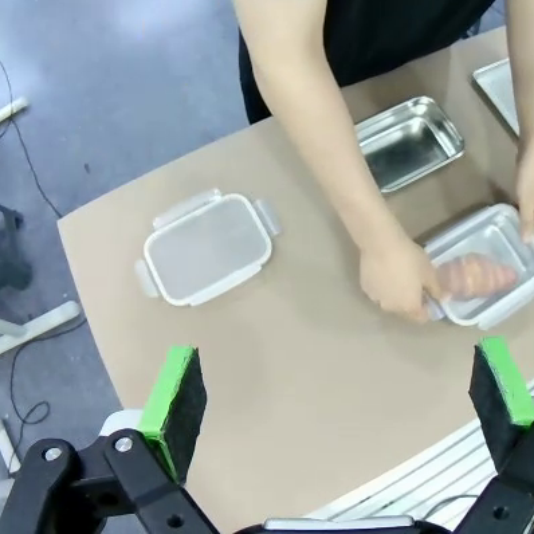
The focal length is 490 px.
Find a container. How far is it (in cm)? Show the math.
Pixel: (208, 244)
Opposite edges: (140, 279), (272, 213)
Size in the image = √((272 - 140)² + (279 - 213)²) = 148 px
Actual size ≈ 23.5 cm
Distance = focal length · actual size / size in the image = 490 · 23.5 / 148 = 77.8 cm
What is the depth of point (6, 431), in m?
1.36
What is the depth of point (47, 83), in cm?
187.9
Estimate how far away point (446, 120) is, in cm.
79.9
